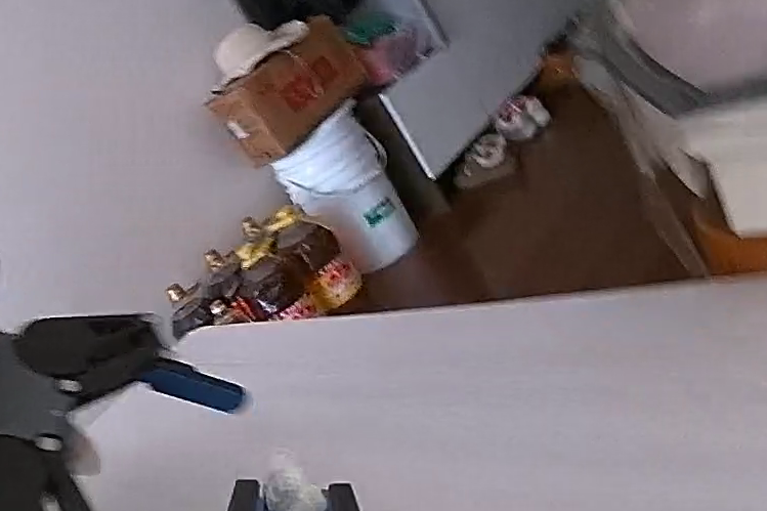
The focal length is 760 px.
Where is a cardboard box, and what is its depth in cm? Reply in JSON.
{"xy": [285, 102], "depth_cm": 208.5}
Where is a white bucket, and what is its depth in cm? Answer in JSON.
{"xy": [350, 189], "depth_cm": 221.7}
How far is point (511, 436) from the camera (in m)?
0.293
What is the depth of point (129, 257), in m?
2.107
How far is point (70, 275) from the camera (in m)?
2.012
